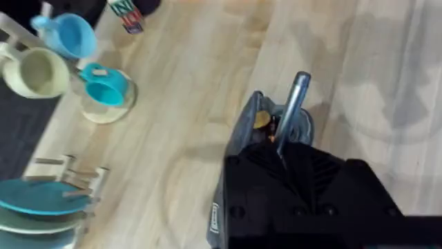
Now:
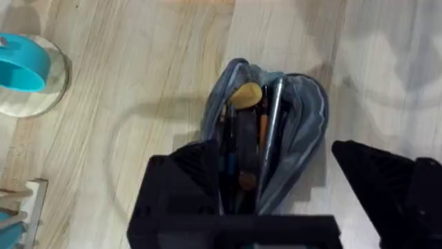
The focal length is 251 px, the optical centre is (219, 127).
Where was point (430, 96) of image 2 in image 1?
[413, 134]
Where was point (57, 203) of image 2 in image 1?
[113, 187]
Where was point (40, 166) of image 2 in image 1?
[105, 159]
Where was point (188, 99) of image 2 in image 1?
[216, 120]
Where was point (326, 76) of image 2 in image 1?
[324, 112]
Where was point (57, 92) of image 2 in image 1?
[126, 108]
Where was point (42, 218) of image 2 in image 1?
[101, 196]
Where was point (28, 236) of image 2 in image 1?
[90, 208]
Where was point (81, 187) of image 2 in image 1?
[131, 177]
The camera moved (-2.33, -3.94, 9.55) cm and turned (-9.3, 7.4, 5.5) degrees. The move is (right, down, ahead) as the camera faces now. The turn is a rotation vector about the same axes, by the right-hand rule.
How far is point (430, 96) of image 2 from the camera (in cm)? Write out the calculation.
In image 1: (413, 134)
Lens distortion: small
Corrected for the turn = (413, 134) rotated by (9.3, -7.4, -5.5) degrees = (366, 78)
Shift in x = 366 - 430 = -64 px
Pixels from centre = 366 - 219 = 147 px
Depth = (focal length * move right - pixels from centre * move ahead) / shift = (251 * (-2.33) - 147 * 9.55) / (-64) = (-584.83 - 1403.85) / (-64) = -1988.68 / (-64) = 31.1 cm
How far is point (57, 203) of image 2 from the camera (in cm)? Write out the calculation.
In image 1: (113, 187)
Lens distortion: small
Corrected for the turn = (113, 187) rotated by (9.3, -7.4, -5.5) degrees = (81, 159)
Shift in y = 159 - 203 = -44 px
Pixels from centre = 159 - 127 = 32 px
Depth = (focal length * move down - pixels from centre * move ahead) / shift = (251 * (-3.94) - 32 * 9.55) / (-44) = (-988.94 - 305.6) / (-44) = -1294.54 / (-44) = 29.4 cm
